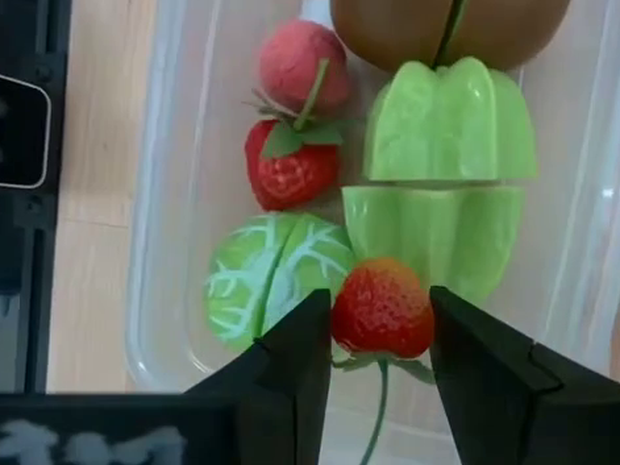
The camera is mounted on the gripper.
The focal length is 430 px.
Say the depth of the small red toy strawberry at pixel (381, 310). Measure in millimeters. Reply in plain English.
The camera sees the small red toy strawberry at pixel (381, 310) at a depth of 94 millimeters.
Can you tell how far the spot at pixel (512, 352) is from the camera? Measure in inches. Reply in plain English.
From where the picture was taken, the spot at pixel (512, 352) is about 2.6 inches away.
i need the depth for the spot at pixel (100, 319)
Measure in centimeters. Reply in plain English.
The range from the camera to the spot at pixel (100, 319) is 19.6 centimeters.
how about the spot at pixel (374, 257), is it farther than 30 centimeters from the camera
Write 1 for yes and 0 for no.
0
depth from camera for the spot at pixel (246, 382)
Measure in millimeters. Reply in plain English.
In this image, the depth of the spot at pixel (246, 382) is roughly 61 millimeters.
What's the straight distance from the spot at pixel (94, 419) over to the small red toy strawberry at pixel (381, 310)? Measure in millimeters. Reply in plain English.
The 3D distance between the spot at pixel (94, 419) and the small red toy strawberry at pixel (381, 310) comes to 67 millimeters.
